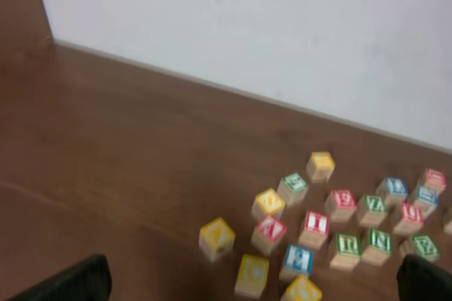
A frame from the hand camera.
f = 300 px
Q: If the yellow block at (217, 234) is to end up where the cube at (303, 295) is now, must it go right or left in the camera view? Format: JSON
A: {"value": "right"}
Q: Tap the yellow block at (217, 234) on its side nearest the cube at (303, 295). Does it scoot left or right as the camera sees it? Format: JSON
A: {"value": "left"}
